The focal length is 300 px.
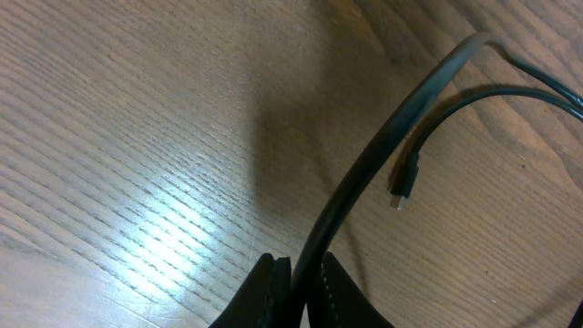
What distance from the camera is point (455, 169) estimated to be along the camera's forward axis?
0.171 m

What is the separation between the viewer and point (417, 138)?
0.166 metres

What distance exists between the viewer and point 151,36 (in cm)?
14.4

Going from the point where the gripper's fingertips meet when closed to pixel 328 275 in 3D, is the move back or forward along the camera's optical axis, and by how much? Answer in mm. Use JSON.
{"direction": "back", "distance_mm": 20}

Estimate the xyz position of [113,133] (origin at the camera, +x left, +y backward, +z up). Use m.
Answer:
(0.090, -0.147, 0.016)

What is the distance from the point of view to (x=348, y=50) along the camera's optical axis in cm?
15.6

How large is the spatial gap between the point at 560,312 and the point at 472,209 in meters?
0.098

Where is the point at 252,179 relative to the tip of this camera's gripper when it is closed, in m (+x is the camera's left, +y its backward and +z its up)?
(0.021, -0.063, 0.026)

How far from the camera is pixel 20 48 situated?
0.451 ft

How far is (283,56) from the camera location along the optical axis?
0.153 metres

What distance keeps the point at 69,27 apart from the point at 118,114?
45mm

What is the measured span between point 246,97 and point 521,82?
15.8 cm

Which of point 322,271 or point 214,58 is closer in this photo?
point 322,271

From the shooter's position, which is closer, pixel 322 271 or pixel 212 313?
pixel 322 271

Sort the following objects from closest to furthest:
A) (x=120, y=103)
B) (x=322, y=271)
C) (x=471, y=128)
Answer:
(x=322, y=271) → (x=120, y=103) → (x=471, y=128)

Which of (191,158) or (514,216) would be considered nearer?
(191,158)

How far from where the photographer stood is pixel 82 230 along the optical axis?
0.150 meters

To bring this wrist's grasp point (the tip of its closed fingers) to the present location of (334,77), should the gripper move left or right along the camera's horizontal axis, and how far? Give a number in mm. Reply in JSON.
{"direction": "right", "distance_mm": 23}

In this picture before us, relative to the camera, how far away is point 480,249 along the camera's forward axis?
17.9cm

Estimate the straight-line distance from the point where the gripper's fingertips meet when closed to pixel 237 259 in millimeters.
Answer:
75

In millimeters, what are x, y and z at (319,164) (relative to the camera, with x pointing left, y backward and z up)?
(-14, -161, 0)

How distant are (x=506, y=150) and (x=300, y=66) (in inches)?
5.19

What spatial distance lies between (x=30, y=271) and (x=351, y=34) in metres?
0.206

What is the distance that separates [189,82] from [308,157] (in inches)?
2.82

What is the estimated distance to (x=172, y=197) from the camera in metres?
0.154

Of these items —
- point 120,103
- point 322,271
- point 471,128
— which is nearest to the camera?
point 322,271

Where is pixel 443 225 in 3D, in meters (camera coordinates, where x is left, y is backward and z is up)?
(-0.088, -0.175, -0.036)
